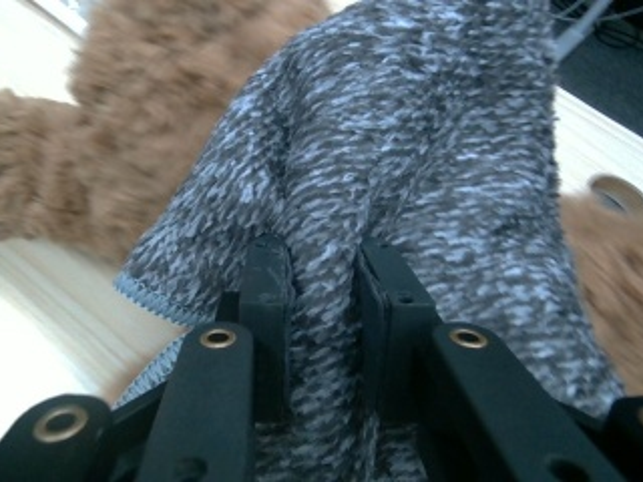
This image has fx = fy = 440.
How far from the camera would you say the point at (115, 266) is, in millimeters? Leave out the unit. 205
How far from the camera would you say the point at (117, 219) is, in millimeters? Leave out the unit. 167
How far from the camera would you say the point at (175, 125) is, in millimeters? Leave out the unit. 157
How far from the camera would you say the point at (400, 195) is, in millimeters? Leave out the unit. 111
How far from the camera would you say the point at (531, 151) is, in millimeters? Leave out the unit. 120
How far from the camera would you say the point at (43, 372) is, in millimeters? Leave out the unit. 175
